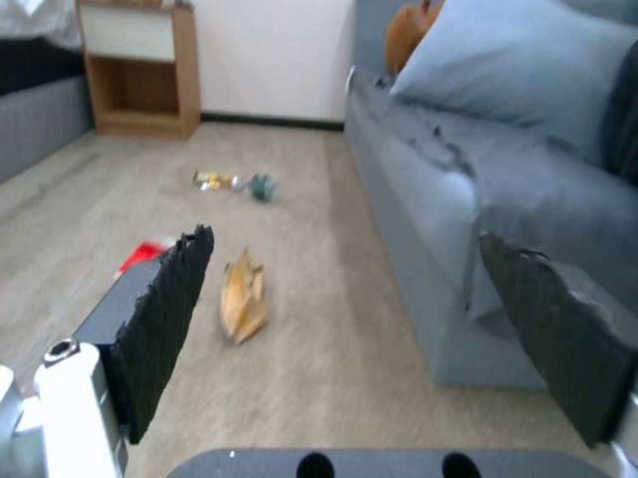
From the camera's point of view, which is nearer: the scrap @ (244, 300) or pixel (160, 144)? The scrap @ (244, 300) sits closer.
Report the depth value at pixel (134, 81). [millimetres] Estimated at 1650 millimetres.
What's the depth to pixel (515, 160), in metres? Estimated at 0.532 metres.
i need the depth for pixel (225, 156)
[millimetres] Roughly 1440 millimetres.
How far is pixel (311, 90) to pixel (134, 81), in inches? Roughly 36.2 inches in a straight line.
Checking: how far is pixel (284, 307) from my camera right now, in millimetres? Roughly 747 millimetres from the viewpoint.
